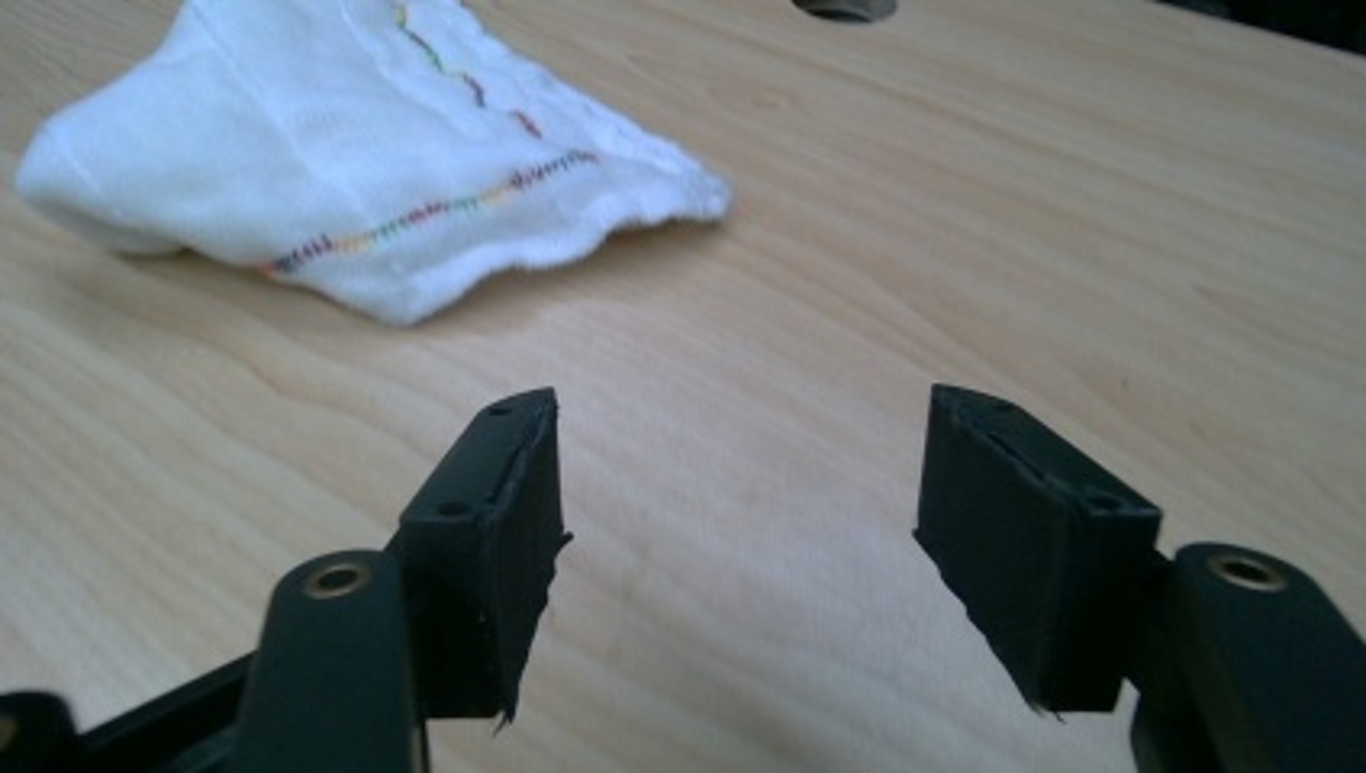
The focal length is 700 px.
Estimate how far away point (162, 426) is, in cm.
17.5
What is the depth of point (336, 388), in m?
0.18
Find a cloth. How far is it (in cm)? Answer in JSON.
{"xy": [333, 143], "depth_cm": 20.0}
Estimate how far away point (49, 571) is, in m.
0.15
